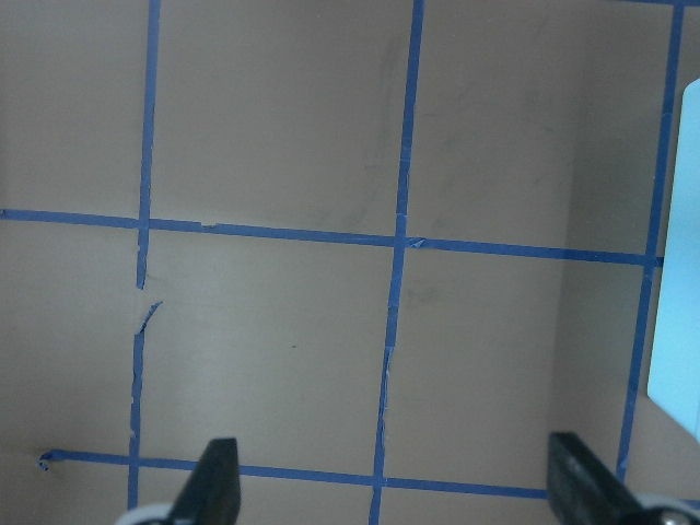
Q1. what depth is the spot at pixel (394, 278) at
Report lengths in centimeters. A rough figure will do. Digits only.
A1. 49

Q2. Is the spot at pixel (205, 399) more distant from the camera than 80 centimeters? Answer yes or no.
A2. No

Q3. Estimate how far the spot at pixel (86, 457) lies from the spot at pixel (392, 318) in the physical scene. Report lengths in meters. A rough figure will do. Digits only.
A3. 0.34

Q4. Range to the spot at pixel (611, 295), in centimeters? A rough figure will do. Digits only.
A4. 49

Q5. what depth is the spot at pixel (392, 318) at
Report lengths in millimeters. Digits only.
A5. 494

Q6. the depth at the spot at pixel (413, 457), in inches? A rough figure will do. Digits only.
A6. 20

